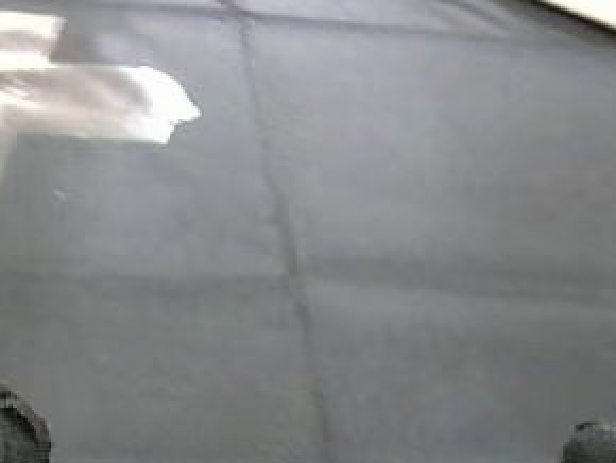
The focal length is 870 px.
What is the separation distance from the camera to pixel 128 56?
1.173ft

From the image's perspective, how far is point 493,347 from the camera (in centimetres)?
23.3

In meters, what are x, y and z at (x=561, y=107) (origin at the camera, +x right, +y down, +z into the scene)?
(0.106, -0.050, 0.371)

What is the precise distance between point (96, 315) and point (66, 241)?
35 mm

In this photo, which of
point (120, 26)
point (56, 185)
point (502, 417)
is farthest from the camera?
point (120, 26)

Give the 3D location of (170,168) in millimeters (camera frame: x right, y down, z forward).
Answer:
(-45, -20, 288)

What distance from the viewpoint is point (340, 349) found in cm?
22.3

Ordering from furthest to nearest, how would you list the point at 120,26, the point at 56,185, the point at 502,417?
the point at 120,26 → the point at 56,185 → the point at 502,417

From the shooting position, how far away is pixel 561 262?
273 mm

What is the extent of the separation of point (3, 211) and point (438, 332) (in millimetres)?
132

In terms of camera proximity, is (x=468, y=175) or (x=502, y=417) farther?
(x=468, y=175)

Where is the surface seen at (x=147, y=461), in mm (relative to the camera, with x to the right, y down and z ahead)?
(-35, 51, 182)

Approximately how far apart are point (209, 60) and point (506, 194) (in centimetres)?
13.8

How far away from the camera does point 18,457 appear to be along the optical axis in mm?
87

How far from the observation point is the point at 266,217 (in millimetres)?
271

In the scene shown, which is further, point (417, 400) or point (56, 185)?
point (56, 185)

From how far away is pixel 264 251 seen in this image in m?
0.256

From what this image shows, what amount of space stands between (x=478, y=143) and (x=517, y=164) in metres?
0.018

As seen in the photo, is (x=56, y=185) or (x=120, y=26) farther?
(x=120, y=26)

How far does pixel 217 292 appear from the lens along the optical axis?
0.236m

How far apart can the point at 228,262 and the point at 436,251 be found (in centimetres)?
6.5

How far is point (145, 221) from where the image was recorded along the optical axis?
26.0 centimetres

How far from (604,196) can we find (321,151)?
101 mm
